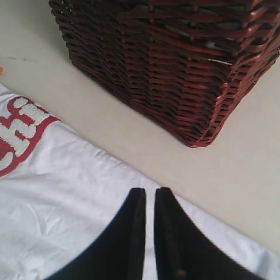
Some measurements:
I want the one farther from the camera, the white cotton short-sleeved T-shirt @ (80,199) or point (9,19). Point (9,19), I'd say.
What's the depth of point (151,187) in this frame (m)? Depth: 0.388 m.
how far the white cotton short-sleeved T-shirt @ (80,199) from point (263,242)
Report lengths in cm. roughly 23.6 cm
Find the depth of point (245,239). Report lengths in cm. The depth is 35.3 cm.
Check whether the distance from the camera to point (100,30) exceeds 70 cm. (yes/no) no
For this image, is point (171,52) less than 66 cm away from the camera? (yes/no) yes
